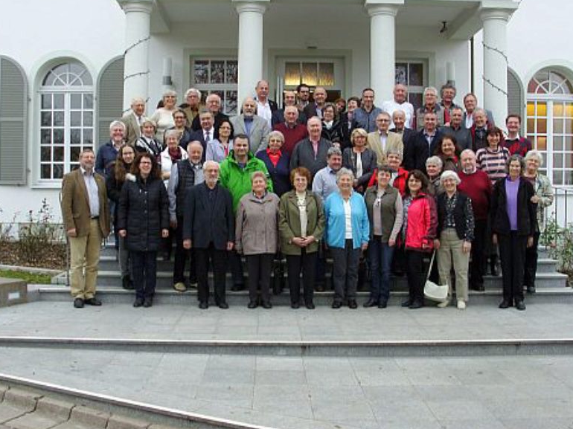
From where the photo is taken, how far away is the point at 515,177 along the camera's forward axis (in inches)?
307

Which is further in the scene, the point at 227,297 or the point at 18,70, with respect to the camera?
the point at 18,70

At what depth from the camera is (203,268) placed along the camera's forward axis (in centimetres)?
767

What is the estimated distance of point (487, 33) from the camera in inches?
429

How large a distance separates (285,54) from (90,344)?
8.74 m

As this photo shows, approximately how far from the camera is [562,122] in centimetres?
1421

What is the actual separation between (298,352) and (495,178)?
379cm

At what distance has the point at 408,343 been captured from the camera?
244 inches

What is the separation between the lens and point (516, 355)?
20.6 feet

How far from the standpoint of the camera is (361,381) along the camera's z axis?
541 centimetres

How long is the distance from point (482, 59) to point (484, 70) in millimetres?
2456

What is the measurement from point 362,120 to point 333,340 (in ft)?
12.6

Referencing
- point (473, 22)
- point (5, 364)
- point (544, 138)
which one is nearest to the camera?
point (5, 364)

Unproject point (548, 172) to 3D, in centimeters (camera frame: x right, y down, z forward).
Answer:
(574, -93, 1417)

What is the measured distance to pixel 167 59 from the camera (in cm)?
1304

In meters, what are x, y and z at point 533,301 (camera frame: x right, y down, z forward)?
(3.16, 1.11, 8.27)

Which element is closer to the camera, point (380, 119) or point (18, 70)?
point (380, 119)

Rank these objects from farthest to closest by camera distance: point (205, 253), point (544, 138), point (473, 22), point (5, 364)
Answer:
point (544, 138) → point (473, 22) → point (205, 253) → point (5, 364)

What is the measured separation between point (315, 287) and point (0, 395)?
420cm

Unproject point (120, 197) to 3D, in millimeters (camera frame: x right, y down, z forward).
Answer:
(-1978, -203, 7698)

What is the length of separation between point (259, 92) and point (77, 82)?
6.17 metres

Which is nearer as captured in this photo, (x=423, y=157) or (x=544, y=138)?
(x=423, y=157)

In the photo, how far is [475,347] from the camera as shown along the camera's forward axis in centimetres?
623
